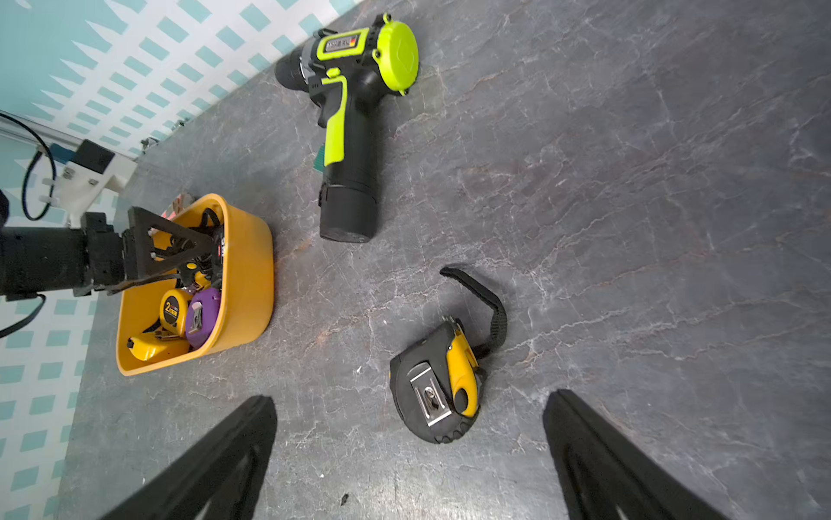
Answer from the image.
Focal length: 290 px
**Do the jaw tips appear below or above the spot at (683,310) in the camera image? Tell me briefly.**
The jaw tips appear below the spot at (683,310) in the camera image.

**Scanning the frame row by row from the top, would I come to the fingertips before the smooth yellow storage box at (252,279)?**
No.

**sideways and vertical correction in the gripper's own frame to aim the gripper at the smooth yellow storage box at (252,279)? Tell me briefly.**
Shift 16.9 cm left and 7.4 cm down.

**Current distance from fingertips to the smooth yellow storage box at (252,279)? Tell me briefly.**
About 27.1 cm from the smooth yellow storage box at (252,279).

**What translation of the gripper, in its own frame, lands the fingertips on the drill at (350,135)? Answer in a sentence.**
Move the gripper 5.4 cm left, 5.8 cm up and 21.2 cm forward.

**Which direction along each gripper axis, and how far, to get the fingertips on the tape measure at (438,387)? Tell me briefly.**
Go 1.8 cm right, 7.0 cm down and 7.0 cm forward.

